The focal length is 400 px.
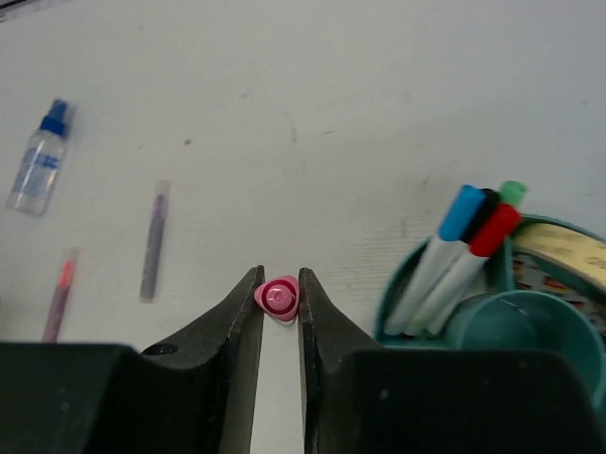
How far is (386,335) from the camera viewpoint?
0.806 feet

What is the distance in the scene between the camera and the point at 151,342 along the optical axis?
364 millimetres

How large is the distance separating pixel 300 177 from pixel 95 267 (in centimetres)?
23.0

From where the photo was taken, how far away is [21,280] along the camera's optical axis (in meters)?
0.42

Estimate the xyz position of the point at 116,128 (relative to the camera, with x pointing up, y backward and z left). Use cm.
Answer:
(10.8, -42.6, 20.4)

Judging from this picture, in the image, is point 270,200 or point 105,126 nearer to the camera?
point 270,200

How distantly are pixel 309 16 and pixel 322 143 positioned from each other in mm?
136

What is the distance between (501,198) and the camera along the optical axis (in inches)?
7.88

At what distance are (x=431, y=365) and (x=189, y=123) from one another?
40.7cm

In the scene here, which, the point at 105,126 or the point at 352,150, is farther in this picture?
the point at 105,126

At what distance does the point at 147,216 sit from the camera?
1.288 ft

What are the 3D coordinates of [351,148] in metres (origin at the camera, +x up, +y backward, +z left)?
(0.070, -0.350, -0.043)

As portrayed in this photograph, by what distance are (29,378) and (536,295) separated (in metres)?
0.21

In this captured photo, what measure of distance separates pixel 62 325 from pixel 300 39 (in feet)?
1.23

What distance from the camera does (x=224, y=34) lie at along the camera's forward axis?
1.355 ft

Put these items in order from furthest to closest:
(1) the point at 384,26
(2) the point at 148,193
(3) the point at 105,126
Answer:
1. (3) the point at 105,126
2. (2) the point at 148,193
3. (1) the point at 384,26

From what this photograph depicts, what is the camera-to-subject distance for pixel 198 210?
1.242ft

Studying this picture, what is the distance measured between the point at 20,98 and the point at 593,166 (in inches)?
23.70

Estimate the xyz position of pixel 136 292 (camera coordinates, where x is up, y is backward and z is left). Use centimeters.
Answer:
(-6.4, -37.9, 16.3)

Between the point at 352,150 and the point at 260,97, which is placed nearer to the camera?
the point at 352,150

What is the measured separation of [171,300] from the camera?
36.7cm

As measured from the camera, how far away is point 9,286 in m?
0.42

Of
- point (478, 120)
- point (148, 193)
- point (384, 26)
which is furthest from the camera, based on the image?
point (148, 193)
